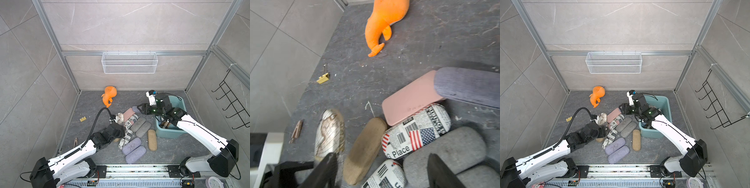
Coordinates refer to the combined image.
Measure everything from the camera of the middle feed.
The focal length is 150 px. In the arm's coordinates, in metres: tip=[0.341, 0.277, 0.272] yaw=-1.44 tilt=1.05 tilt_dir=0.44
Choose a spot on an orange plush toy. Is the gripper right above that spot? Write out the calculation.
Orange plush toy: pixel (390, 7)
Where the gripper would land: (443, 162)
Gap right in the picture ≈ -0.072 m
Gap up in the picture ≈ 0.387 m
Picture right, in the arm's axes = (cos(yaw), sin(yaw)) = (cos(-1.44), sin(-1.44)) = (0.130, -0.991)
Picture up, in the arm's axes = (-sin(yaw), cos(yaw)) = (0.991, 0.130)
Move = gap right × picture right + gap up × picture up = -0.072 × (0.130, -0.991) + 0.387 × (0.991, 0.130) = (0.374, 0.122) m
Goal = tip + move = (0.341, 0.277) + (0.374, 0.122) = (0.715, 0.399) m
Length of the move = √(0.374² + 0.122²) = 0.393 m
Lined up (within 0.02 m)? 0.393 ≥ 0.02, so no
